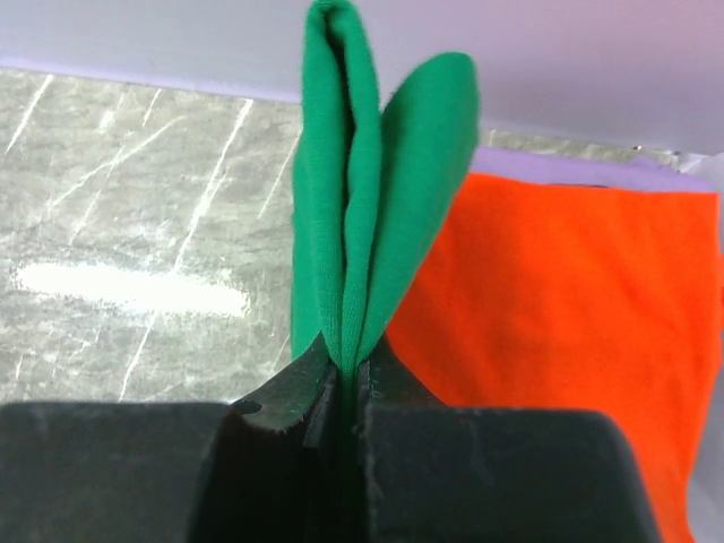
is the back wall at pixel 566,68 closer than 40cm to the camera yes
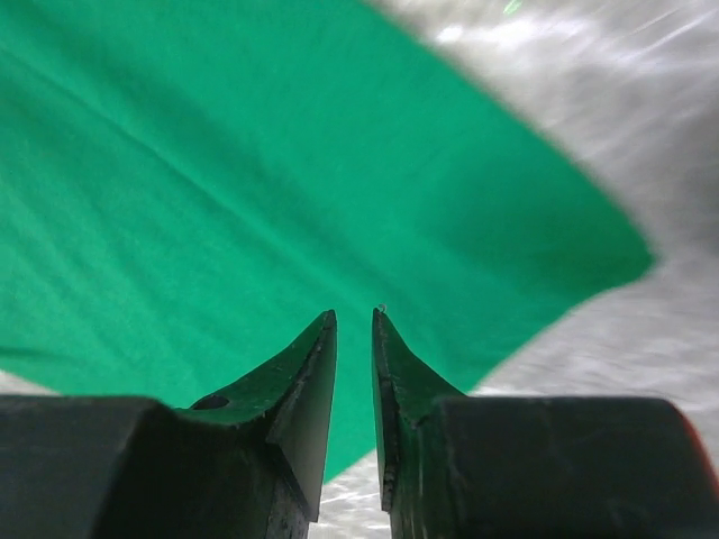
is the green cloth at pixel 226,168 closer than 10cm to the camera no
